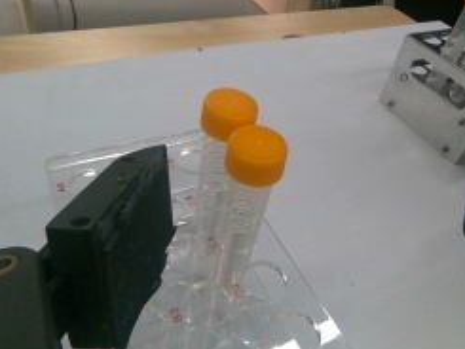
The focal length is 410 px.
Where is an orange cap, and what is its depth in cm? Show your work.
Location: (255, 145)
Edge pixels: (226, 156), (285, 156)
Size in the image = 285 - 226 = 59 px
Actual size ~ 2.0 cm
Distance = focal length * actual size / size in the image = 410 * 2.0 / 59 = 13.9 cm
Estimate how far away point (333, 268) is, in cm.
25.6
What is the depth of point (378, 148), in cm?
35.7
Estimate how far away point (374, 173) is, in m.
0.331
